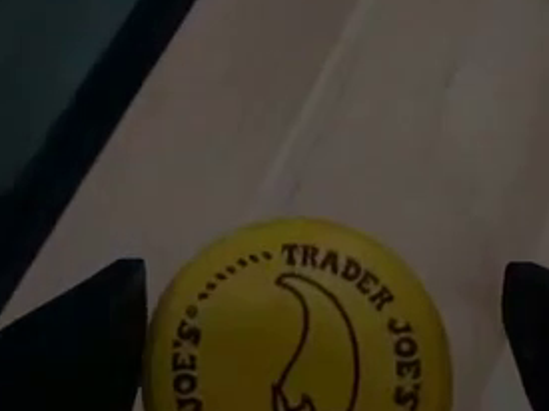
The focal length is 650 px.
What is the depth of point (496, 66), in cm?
24.3
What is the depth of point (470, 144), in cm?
23.2
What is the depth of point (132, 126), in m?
0.238
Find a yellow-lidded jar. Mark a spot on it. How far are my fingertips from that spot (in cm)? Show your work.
Where the fingertips would meet: at (337, 286), depth ≈ 10.9 cm
Yellow-lidded jar: at (296, 368), depth ≈ 8.8 cm
Ahead = object depth - fingertip depth = 8.8 - 10.9 = -2.1 cm
Right of the fingertips ≈ -0.8 cm
Down from the fingertips ≈ 0.8 cm
Total distance = √(ahead² + right² + down²) = √((-2.1)² + (-0.8)² + 0.8²) = 2.4 cm
